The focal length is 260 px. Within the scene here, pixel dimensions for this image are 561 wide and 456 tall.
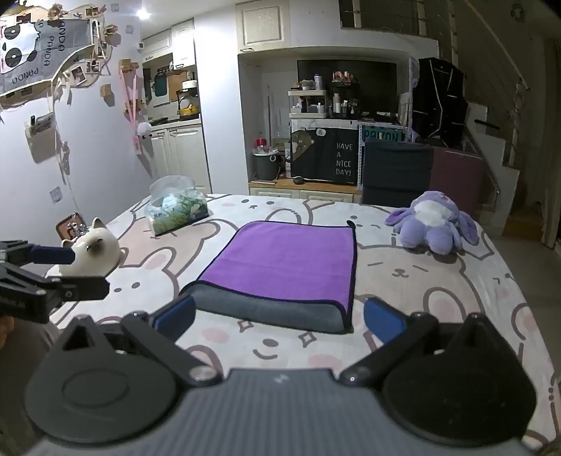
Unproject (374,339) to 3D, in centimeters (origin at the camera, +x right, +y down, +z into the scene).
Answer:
(14.5, 15.6, 36.3)

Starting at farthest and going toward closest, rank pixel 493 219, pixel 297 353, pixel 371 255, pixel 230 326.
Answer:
pixel 493 219 > pixel 371 255 > pixel 230 326 > pixel 297 353

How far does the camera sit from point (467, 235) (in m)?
0.544

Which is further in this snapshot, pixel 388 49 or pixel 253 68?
pixel 253 68

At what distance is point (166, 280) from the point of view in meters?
0.509

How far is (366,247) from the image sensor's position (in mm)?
579

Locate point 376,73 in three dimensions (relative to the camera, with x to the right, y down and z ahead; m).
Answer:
(0.899, -1.546, 1.975)

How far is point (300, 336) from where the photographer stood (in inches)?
15.05

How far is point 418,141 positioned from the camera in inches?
70.37

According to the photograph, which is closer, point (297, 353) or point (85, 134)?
point (297, 353)

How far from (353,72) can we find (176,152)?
6.526ft

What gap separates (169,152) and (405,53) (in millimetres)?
2508

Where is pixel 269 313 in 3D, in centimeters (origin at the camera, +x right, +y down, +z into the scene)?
(-1.7, 12.1, 41.0)

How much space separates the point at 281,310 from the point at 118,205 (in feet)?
3.698

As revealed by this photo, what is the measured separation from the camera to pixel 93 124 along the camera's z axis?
2.887ft

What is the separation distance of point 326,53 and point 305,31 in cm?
35.8

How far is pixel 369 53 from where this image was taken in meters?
1.730

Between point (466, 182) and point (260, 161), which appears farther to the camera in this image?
point (260, 161)

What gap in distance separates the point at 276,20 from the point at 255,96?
0.840 meters

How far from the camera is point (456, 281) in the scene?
0.450m

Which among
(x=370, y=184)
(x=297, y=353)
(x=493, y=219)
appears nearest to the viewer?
(x=297, y=353)

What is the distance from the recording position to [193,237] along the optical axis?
657 millimetres

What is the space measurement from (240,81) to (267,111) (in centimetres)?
52.6
